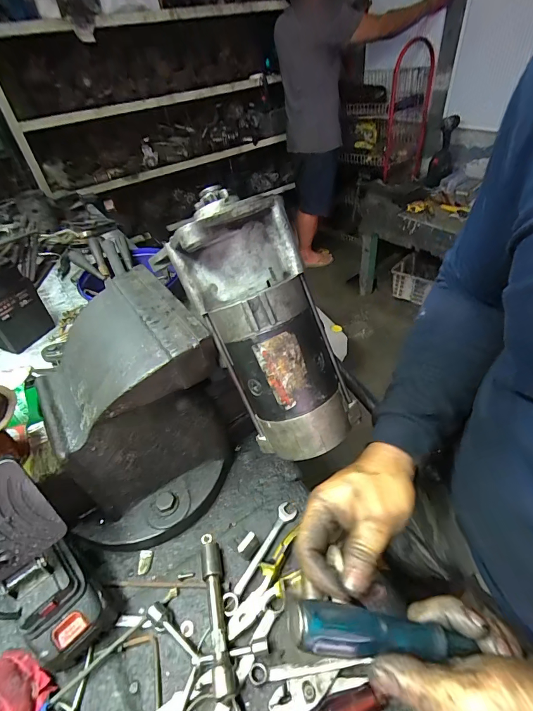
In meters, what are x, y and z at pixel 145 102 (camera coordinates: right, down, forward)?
(-0.617, -1.288, 1.828)

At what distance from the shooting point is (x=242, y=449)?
57.3 centimetres

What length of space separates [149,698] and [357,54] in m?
2.98

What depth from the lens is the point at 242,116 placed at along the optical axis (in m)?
2.29

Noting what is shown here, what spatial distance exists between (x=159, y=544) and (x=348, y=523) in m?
0.30

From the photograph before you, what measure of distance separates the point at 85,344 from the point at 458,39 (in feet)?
8.54

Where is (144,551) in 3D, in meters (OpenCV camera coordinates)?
(-0.160, 0.257, 0.470)

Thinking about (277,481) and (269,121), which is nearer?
(277,481)

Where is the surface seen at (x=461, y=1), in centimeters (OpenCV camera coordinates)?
(100.5, -181.9, 184.7)

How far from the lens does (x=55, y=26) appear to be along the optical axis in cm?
150.4

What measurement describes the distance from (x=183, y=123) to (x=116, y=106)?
425 millimetres

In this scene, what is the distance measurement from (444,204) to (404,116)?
2.453 feet

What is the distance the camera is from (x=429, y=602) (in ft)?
0.84

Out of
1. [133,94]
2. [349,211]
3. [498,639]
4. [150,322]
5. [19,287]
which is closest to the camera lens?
[498,639]

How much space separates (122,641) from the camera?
0.40 m

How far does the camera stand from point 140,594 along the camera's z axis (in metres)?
0.45

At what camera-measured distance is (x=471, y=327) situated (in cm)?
36.3

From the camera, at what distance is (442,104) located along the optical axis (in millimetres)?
2177

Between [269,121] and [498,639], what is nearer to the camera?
[498,639]

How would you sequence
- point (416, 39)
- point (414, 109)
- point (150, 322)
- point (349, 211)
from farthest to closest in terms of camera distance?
point (349, 211)
point (414, 109)
point (416, 39)
point (150, 322)

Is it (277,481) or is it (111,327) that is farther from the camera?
(277,481)

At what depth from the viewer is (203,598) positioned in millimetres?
430

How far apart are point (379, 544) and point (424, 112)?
269.3cm
